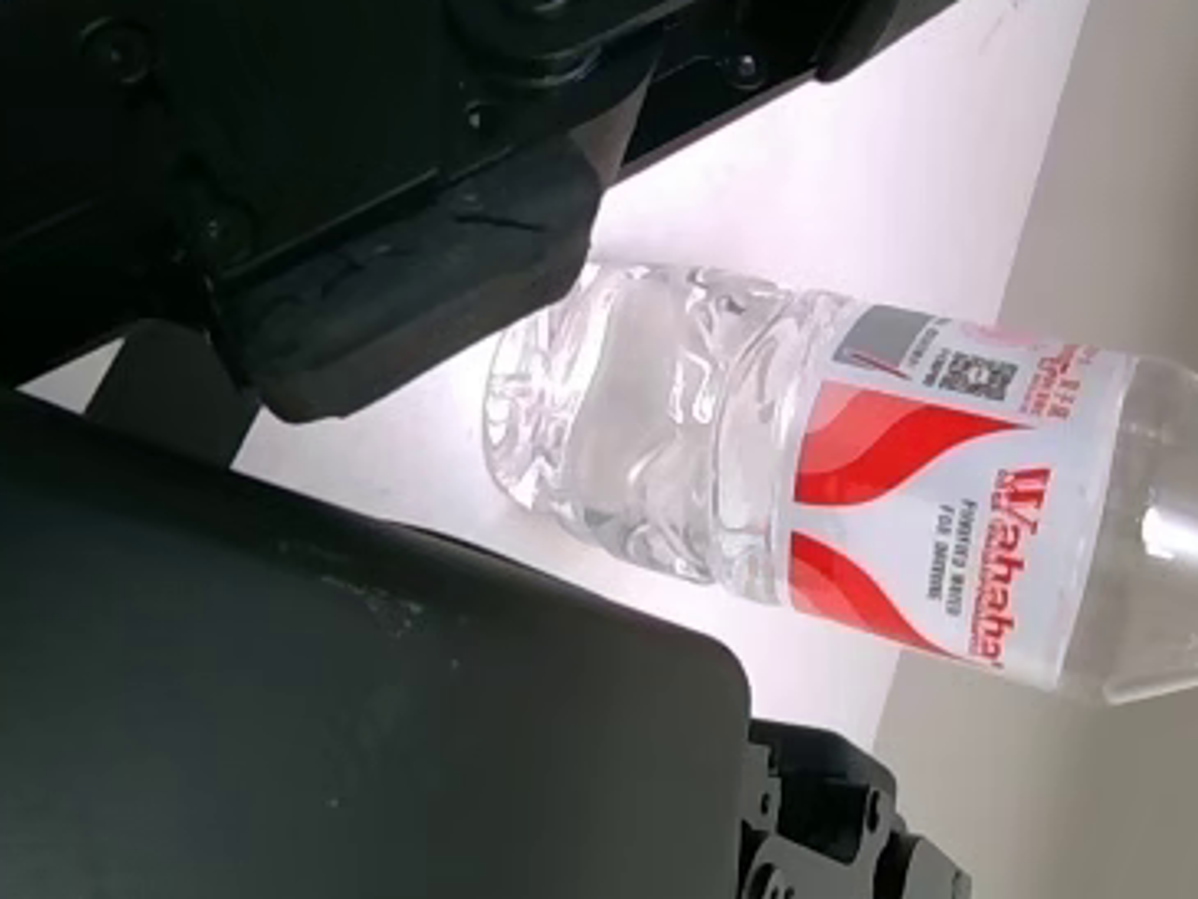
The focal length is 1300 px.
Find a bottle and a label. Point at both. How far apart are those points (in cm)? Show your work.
Bottle: pixel (1048, 513), depth: about 20.0 cm
Label: pixel (953, 451), depth: about 20.7 cm
Gap across the image: about 1.6 cm
Depth gap = 20.7 - 20.0 = 0.7 cm
Distance = sqrt(gap across the image^2 + depth gap^2) = sqrt(1.6^2 + 0.7^2) = 1.7 cm
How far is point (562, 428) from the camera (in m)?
0.241
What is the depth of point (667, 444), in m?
0.232
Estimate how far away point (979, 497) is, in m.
0.203
